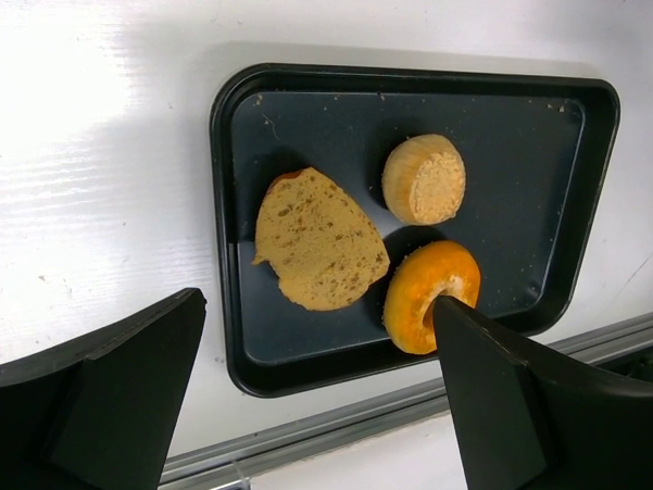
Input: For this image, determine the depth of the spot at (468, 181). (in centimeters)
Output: approx. 35 cm
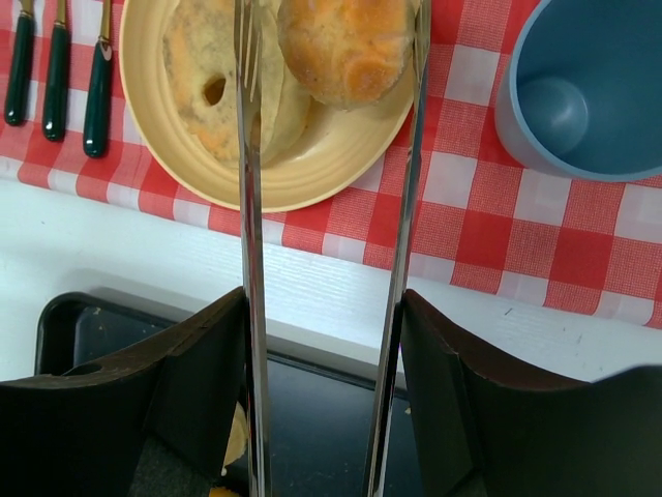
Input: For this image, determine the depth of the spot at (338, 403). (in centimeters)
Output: approx. 30 cm
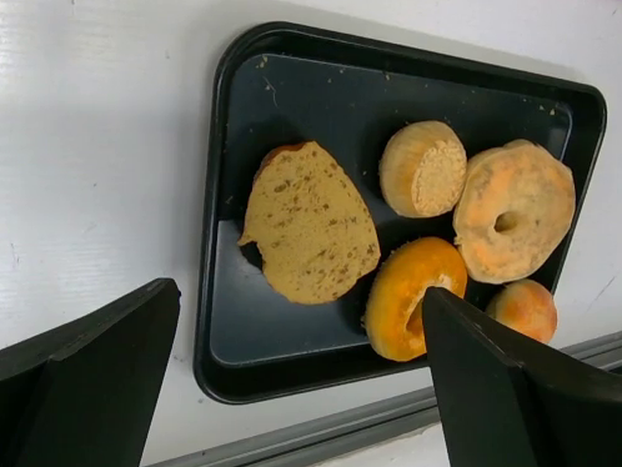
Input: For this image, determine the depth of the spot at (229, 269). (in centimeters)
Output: approx. 31 cm
